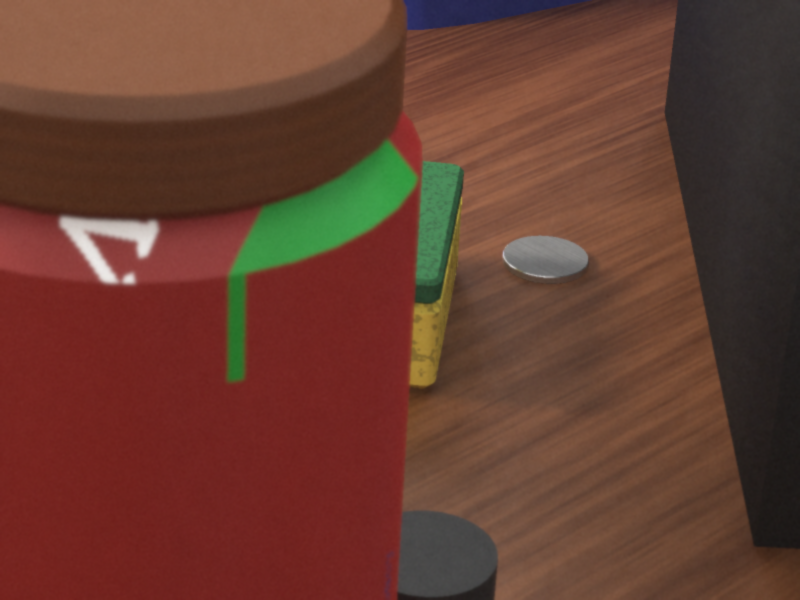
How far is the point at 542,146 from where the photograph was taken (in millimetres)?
565

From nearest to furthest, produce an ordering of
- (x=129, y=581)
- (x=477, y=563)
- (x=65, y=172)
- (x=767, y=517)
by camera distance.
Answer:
(x=65, y=172)
(x=129, y=581)
(x=477, y=563)
(x=767, y=517)

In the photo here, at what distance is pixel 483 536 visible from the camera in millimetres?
363

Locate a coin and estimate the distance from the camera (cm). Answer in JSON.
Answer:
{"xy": [545, 259], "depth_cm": 50.6}

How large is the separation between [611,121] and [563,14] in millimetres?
76

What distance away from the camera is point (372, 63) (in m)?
0.239

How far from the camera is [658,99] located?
1.950 feet

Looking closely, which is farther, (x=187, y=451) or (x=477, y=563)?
(x=477, y=563)

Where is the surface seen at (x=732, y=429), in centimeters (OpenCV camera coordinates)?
(7.0, 2.7, 44.6)

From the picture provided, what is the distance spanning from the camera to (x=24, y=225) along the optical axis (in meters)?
0.233

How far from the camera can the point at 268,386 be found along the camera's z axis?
0.243m

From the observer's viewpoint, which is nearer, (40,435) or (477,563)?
(40,435)

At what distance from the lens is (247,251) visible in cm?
23.5

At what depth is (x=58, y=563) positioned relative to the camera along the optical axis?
0.250m

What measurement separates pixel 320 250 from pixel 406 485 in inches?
7.57

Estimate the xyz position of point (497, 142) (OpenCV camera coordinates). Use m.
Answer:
(0.026, -0.042, 0.565)

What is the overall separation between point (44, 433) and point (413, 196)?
52mm

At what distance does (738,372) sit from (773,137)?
0.054 m
